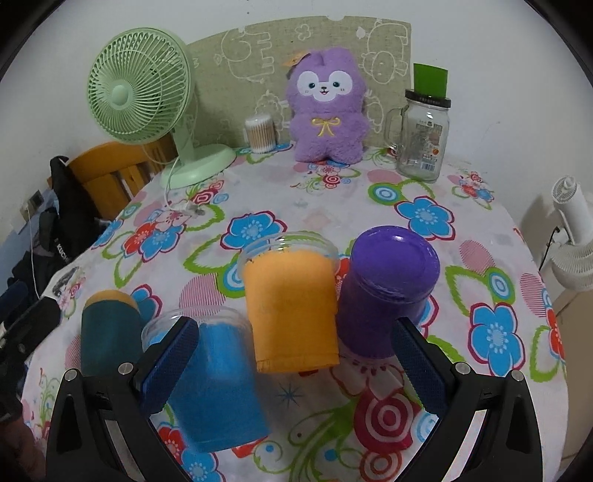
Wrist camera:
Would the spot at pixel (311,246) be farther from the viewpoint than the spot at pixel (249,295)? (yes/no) yes
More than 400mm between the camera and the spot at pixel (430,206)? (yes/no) no
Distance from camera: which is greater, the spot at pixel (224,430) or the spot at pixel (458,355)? spot at pixel (458,355)
